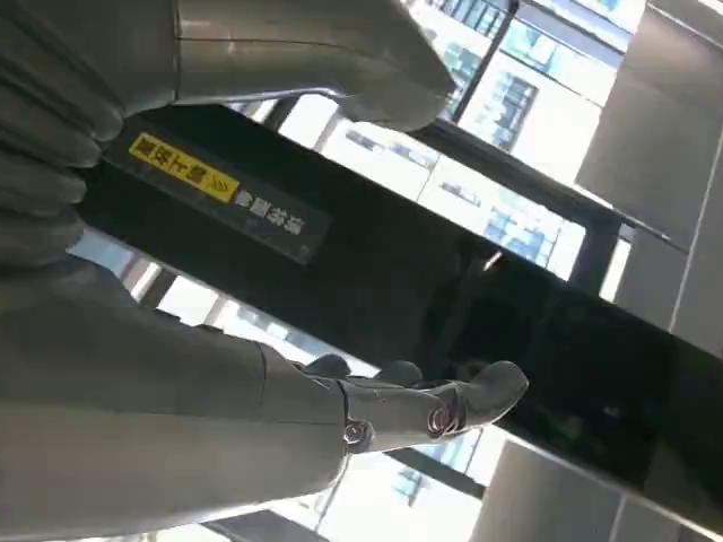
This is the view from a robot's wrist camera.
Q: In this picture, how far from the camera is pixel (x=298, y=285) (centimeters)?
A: About 41.6 centimeters.
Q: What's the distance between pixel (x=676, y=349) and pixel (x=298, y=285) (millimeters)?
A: About 347 millimeters apart.
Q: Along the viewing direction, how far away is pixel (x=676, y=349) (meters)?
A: I'd say 0.425 meters.
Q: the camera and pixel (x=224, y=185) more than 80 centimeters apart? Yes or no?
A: no
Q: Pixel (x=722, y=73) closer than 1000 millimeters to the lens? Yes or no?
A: no
